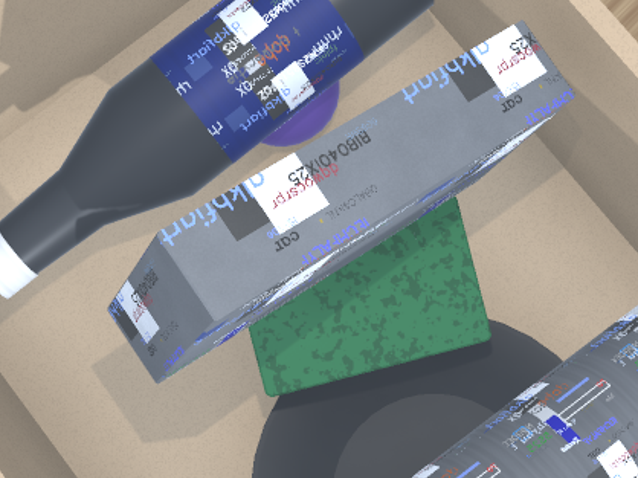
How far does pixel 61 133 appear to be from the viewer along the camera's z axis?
0.753 m

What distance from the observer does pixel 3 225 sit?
0.650 meters

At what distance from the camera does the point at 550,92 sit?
57.7 cm

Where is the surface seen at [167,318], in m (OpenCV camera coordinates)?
(-0.056, 0.029, 0.541)

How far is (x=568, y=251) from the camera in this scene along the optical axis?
72.5 centimetres

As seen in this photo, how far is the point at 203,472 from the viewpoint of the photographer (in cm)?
71.0

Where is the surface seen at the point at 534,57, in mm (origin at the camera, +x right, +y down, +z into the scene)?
(84, -71, 580)

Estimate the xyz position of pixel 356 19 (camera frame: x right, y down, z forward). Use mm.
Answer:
(16, -95, 641)

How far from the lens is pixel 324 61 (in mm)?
645

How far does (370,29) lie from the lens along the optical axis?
64.7cm

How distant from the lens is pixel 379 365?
2.163 ft

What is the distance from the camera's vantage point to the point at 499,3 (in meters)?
0.653
